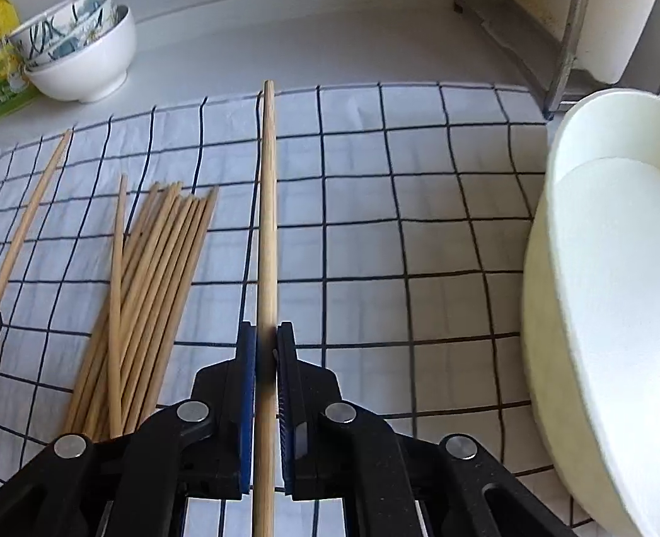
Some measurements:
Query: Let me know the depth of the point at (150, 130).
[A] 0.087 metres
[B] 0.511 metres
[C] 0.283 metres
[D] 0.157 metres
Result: [C] 0.283 metres
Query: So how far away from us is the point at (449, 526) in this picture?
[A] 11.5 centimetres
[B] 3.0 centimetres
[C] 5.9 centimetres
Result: [C] 5.9 centimetres
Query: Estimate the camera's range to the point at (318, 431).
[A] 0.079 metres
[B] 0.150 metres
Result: [A] 0.079 metres
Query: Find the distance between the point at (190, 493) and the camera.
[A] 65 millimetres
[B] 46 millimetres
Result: [A] 65 millimetres
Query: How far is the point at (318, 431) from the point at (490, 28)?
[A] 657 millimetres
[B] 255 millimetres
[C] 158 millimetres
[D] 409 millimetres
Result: [D] 409 millimetres
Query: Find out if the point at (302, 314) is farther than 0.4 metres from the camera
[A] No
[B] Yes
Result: [A] No
